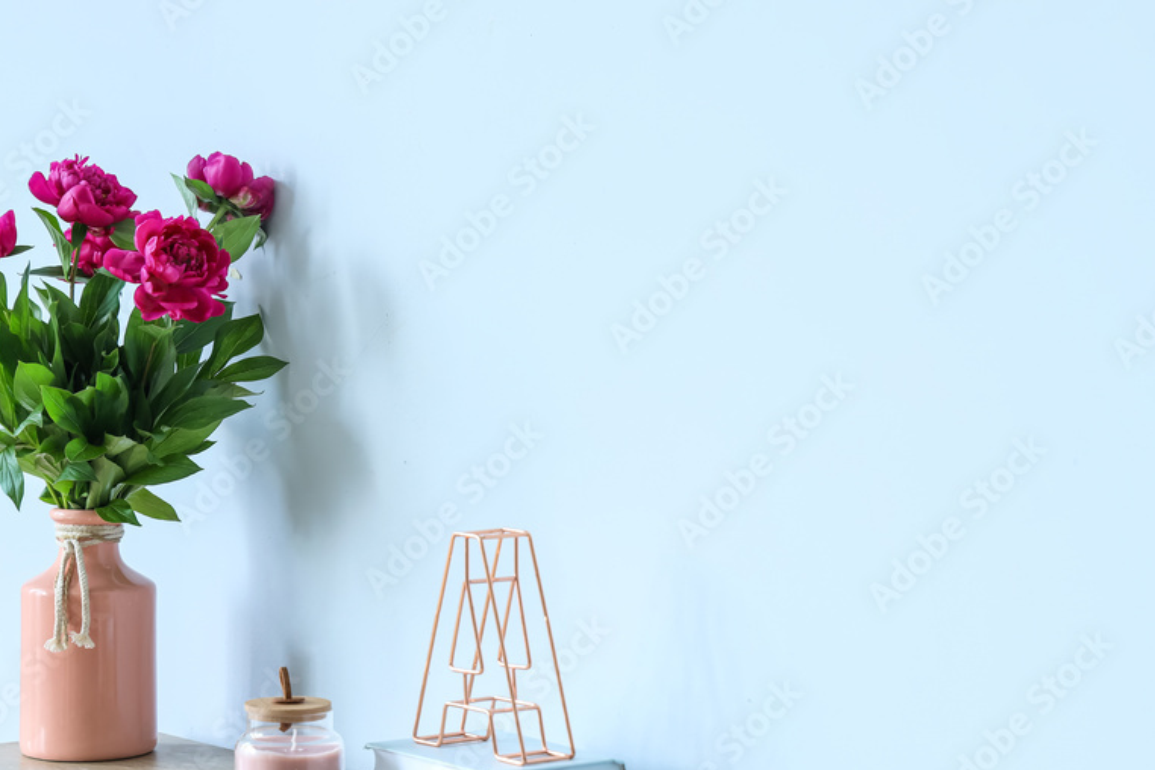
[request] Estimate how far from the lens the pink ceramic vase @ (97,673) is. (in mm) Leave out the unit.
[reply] 1866
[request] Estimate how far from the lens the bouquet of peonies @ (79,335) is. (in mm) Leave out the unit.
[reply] 1855
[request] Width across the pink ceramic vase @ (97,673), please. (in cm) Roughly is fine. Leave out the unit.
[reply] 11
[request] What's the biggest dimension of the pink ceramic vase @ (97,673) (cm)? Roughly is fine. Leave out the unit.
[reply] 20
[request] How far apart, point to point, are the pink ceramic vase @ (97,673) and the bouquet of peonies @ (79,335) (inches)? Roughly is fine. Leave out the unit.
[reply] 11
